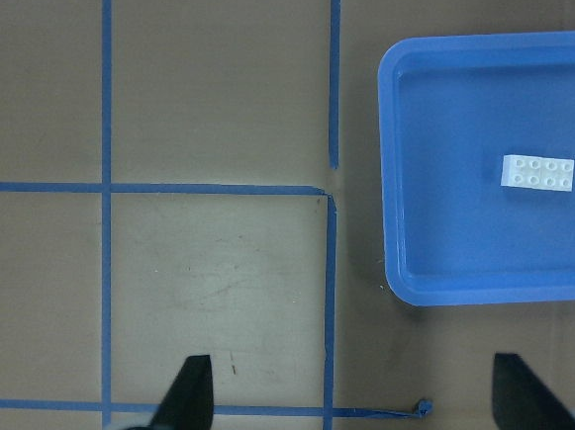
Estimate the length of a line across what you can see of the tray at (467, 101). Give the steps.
Physical size ≈ 26.2 cm
Edge pixels: (504, 35), (514, 300)
Size in pixels = √((514 − 504)² + (300 − 35)²) = 265 px
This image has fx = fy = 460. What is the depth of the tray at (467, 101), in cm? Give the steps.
Depth = focal length × physical size / size in pixels = 460 × 26.2 / 265 = 45.5 cm
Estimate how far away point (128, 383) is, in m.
0.500
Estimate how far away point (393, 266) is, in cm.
45.7
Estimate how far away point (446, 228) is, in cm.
48.5
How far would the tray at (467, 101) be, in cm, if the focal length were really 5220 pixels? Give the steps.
Depth = focal length × physical size / size in pixels = 5220 × 26.2 / 265 = 516.1 cm
